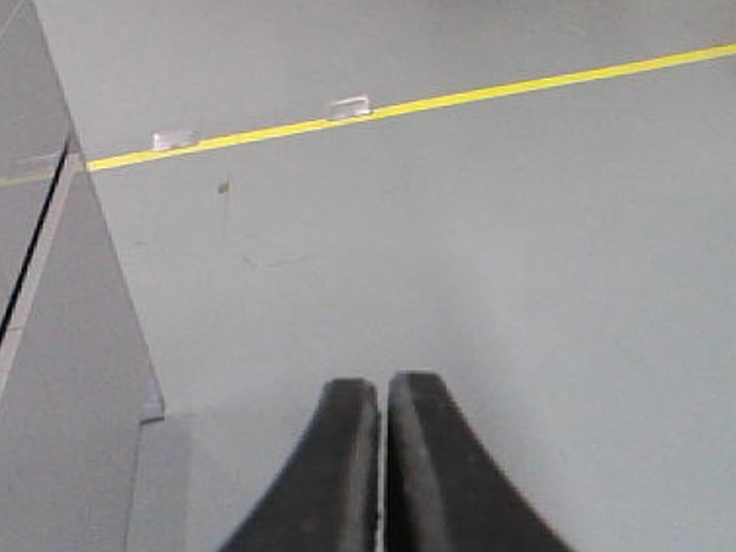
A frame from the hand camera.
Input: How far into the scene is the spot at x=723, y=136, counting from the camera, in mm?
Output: Maybe 2000 millimetres.
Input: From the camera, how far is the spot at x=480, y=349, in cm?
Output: Somewhere near 155.3 centimetres.
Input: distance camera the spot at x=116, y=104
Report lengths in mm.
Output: Maybe 2625 millimetres.
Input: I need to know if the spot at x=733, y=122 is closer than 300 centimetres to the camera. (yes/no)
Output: Yes.
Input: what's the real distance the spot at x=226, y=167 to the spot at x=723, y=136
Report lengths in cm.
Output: My estimate is 109.1 centimetres.
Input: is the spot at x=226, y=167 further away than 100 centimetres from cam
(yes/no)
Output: Yes.
